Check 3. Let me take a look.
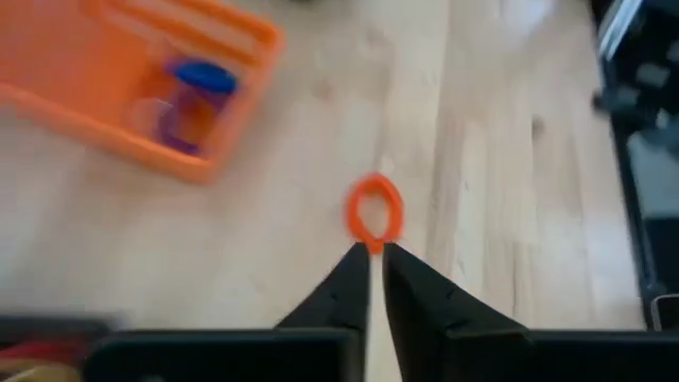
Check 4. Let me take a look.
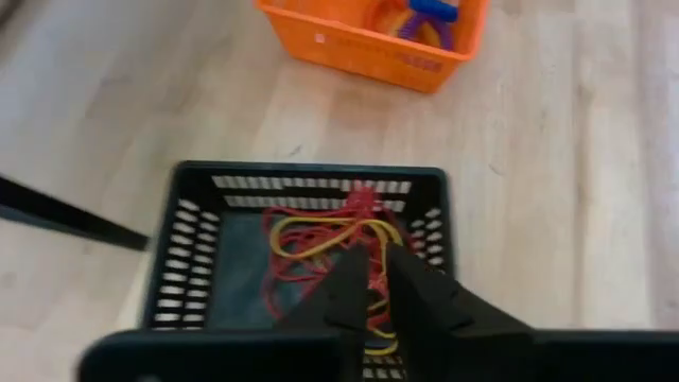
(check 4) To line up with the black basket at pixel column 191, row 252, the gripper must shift left.
